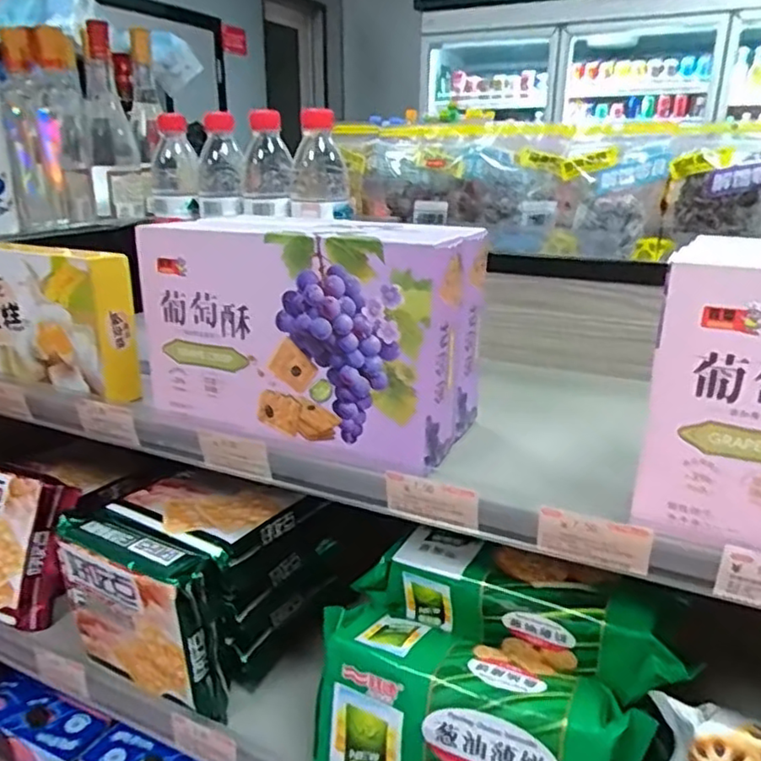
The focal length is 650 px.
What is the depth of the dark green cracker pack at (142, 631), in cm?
45.6
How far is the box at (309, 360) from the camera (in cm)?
42.3
